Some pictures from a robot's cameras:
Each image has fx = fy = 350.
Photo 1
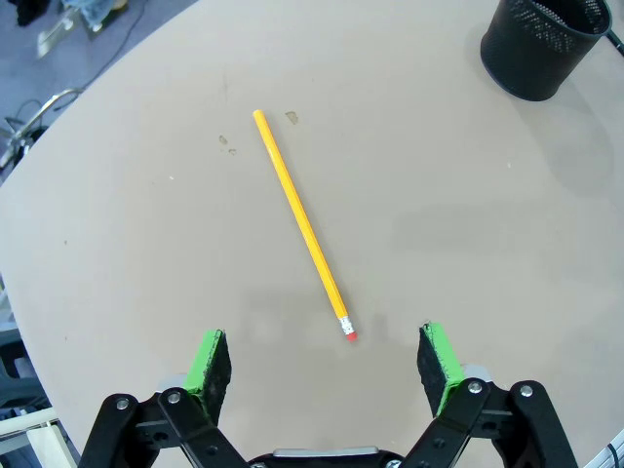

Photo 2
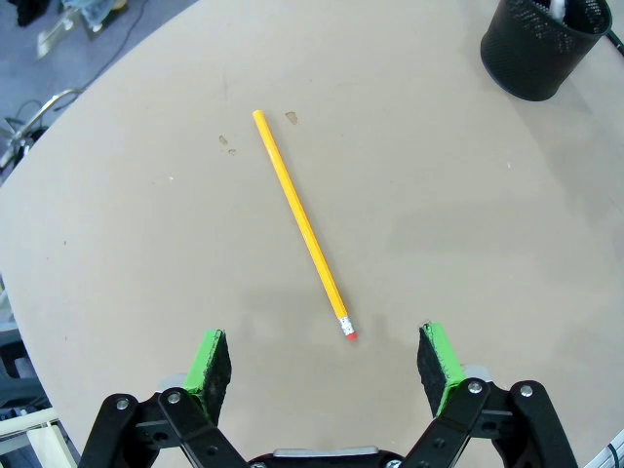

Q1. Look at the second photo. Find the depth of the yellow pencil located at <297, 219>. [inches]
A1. 9.7

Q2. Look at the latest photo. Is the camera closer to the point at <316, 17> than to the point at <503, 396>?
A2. No.

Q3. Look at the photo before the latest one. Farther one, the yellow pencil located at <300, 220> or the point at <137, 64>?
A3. point at <137, 64>

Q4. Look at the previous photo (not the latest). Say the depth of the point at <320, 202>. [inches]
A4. 9.8

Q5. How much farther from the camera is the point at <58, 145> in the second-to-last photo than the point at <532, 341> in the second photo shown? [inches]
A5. 3.2

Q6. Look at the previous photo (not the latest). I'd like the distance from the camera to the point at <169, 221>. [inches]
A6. 10.5

